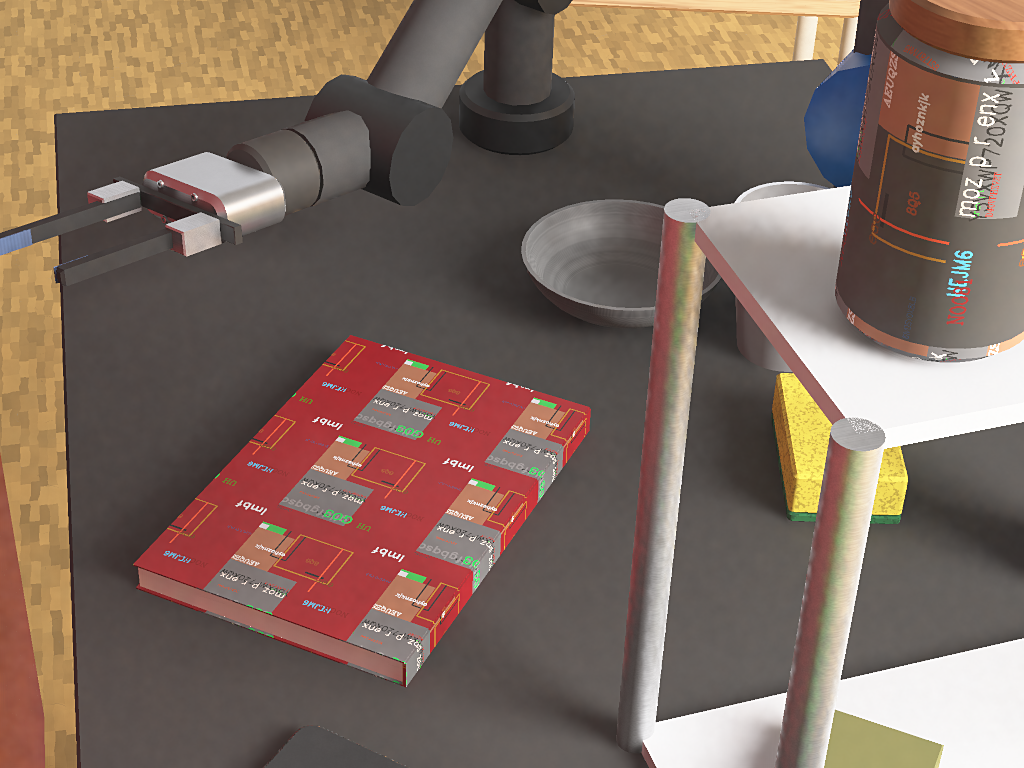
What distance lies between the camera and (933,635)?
1042 mm

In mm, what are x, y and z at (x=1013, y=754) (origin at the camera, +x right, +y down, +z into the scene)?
(254, 188, 960)

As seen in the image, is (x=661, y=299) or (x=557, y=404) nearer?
(x=661, y=299)

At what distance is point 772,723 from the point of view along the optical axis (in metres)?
0.97

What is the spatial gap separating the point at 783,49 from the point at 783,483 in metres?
2.08

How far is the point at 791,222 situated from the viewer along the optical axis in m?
0.78

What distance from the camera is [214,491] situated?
1.09 m

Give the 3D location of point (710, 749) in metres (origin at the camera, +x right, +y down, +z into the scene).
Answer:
(0.100, 0.185, 0.957)

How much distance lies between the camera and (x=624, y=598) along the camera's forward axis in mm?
1058

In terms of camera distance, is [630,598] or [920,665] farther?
[920,665]

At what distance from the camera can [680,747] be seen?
957 mm

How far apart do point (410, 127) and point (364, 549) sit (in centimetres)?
30.3

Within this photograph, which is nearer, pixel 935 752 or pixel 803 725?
pixel 803 725

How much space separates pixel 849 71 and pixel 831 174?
7.6 centimetres

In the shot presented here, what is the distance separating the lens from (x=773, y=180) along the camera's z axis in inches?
56.45

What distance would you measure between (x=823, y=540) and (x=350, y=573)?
1.344 ft

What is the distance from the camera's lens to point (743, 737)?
3.163 ft
